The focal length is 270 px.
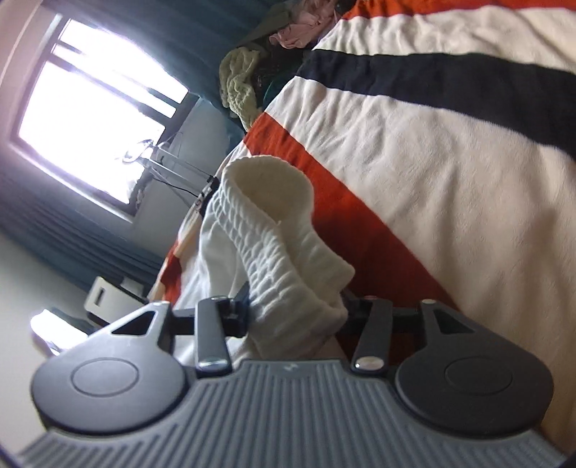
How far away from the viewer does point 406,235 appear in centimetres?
17.1

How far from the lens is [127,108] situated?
1.52 meters

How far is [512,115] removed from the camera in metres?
0.13

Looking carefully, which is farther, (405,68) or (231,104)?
(231,104)

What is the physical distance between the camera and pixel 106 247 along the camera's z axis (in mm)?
1648

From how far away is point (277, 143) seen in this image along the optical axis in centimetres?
48.1

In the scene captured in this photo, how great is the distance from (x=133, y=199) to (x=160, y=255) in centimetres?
47.5

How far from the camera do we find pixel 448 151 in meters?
0.17

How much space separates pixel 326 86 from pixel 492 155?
378 mm

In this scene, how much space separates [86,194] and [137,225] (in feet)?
1.69

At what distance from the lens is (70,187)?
1.50m

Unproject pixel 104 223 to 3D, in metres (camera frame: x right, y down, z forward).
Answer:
(-1.430, -0.007, 1.669)

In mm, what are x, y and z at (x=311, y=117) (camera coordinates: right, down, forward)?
(30, -179, 423)

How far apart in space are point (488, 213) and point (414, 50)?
278 millimetres

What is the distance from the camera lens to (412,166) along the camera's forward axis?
19.7cm

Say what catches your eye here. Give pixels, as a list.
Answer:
- gathered elastic waistband [274,252]

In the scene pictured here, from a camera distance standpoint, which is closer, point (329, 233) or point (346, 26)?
point (329, 233)

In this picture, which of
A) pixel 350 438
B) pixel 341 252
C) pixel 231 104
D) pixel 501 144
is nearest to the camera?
pixel 350 438
